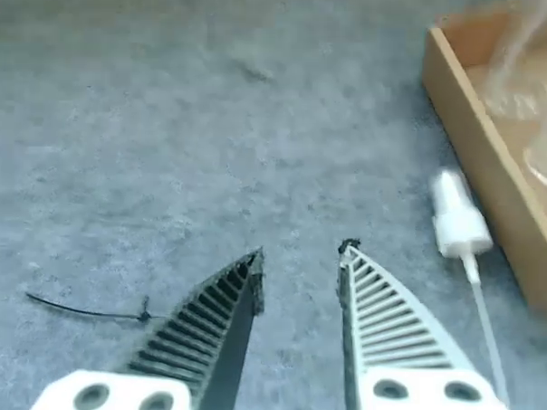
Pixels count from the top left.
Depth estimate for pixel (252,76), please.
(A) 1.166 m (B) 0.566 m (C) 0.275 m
(C)

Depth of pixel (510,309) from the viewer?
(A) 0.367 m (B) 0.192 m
(B)

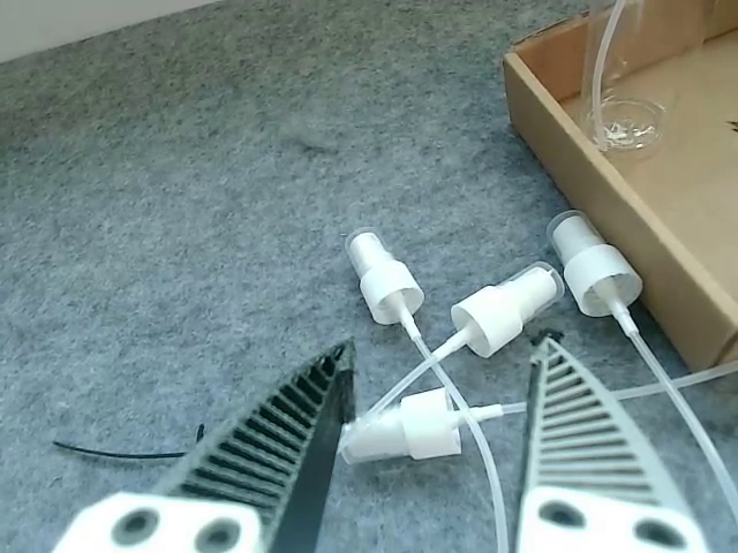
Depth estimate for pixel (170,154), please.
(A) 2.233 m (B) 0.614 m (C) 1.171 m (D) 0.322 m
(D)

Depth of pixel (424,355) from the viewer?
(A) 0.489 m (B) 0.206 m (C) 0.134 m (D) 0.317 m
(B)

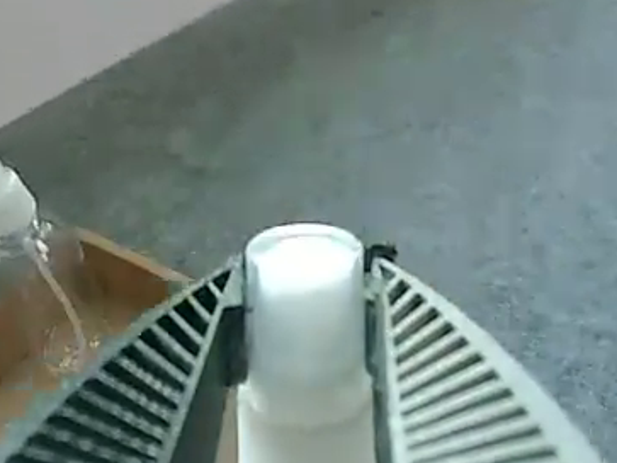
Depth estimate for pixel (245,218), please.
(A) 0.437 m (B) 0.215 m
(A)

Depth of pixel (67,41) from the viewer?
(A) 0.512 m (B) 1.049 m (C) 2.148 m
(A)

